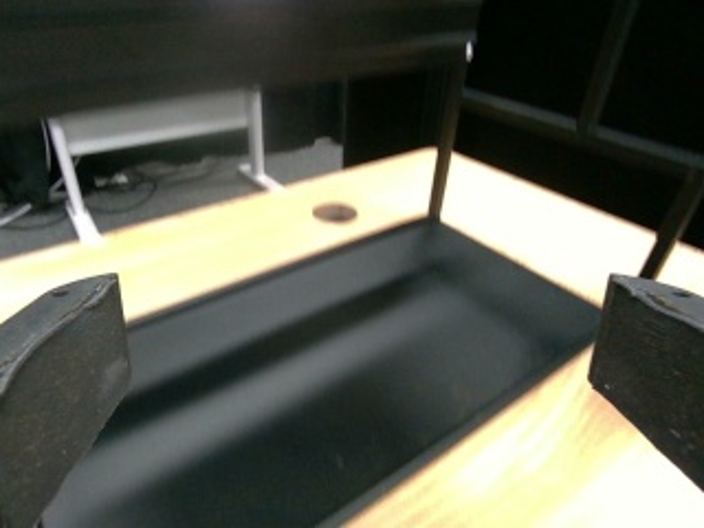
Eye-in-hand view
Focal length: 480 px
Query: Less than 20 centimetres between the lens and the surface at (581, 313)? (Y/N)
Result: N
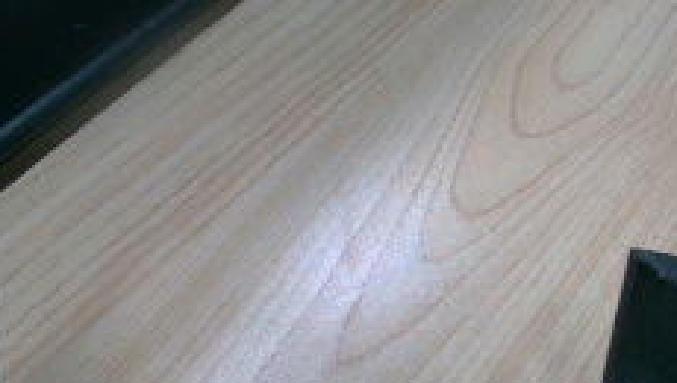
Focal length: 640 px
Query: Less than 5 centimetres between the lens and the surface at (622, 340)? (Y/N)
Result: N
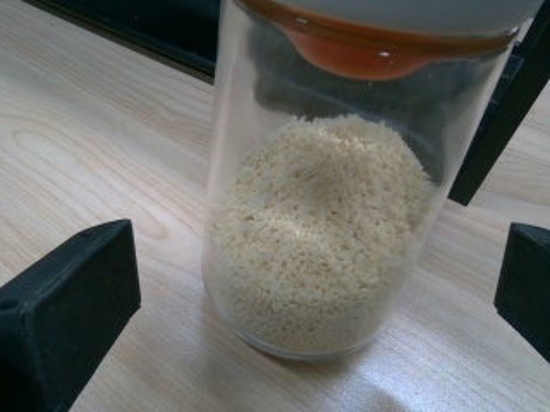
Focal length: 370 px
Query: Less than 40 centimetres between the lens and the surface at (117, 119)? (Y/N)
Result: Y
